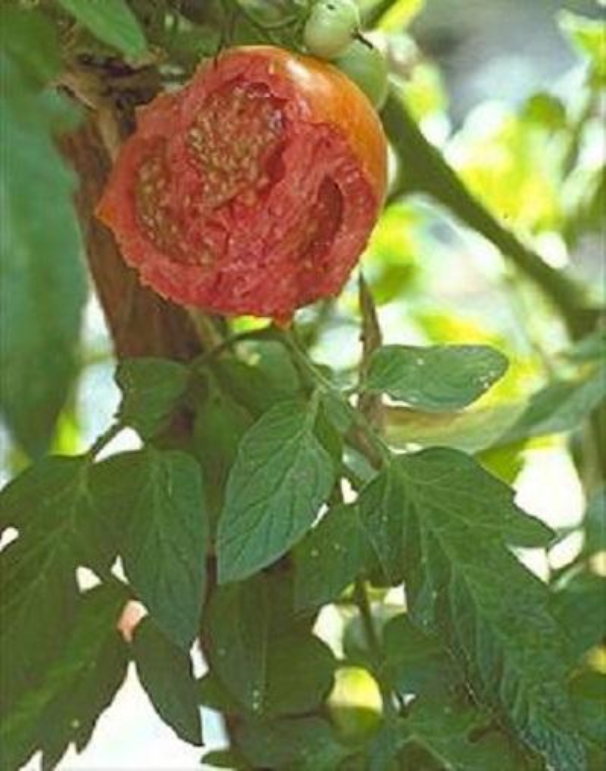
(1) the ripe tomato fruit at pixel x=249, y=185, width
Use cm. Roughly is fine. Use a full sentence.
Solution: For the ripe tomato fruit at pixel x=249, y=185, the width is 7 cm.
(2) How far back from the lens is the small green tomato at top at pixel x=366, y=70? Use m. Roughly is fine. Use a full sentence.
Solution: The z-distance from the camera to the small green tomato at top at pixel x=366, y=70 is 0.79 m.
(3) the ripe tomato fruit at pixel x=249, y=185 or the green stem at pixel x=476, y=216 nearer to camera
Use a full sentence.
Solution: Weighing the ripe tomato fruit at pixel x=249, y=185 against the green stem at pixel x=476, y=216 for camera distance, the nearer is the ripe tomato fruit.
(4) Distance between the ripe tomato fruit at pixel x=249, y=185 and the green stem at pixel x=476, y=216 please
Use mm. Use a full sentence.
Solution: The ripe tomato fruit at pixel x=249, y=185 and the green stem at pixel x=476, y=216 are 343 mm apart.
